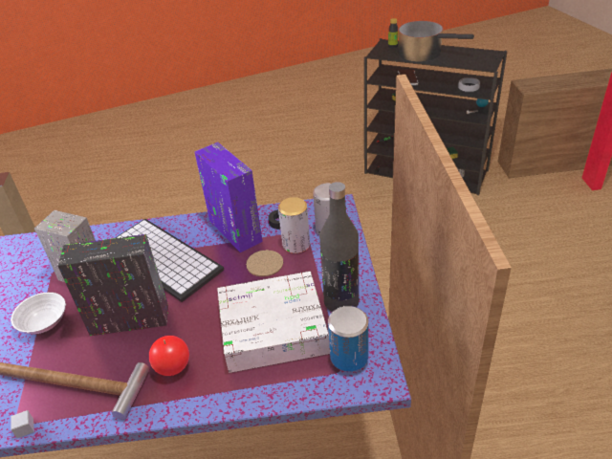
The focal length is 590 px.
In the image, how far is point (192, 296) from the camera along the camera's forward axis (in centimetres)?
131.6

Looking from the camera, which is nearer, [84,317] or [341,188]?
[341,188]

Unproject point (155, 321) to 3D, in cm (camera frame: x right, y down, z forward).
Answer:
(-31.8, 19.5, 124.3)

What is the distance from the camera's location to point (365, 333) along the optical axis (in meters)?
1.084

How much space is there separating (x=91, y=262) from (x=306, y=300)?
428 millimetres

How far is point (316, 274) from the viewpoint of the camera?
1344mm

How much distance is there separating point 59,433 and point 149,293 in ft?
0.996

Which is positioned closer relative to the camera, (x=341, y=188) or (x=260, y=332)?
(x=341, y=188)

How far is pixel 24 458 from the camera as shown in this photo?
2.067 metres

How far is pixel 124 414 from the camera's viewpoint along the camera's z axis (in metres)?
1.074

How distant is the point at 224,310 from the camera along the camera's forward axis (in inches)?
47.29

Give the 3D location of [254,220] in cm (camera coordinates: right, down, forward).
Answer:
(-12.0, -2.1, 139.2)

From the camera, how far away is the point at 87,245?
115.3cm

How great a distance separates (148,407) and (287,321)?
30.7cm

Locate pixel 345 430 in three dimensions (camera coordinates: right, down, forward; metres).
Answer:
(0.138, 0.703, 2.080)

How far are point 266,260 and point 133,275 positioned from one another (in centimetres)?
33.9

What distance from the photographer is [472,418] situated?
1.128 meters

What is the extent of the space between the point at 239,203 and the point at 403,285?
535 mm

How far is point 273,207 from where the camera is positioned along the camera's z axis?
1549 mm

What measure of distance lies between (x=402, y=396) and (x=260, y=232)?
0.529 meters
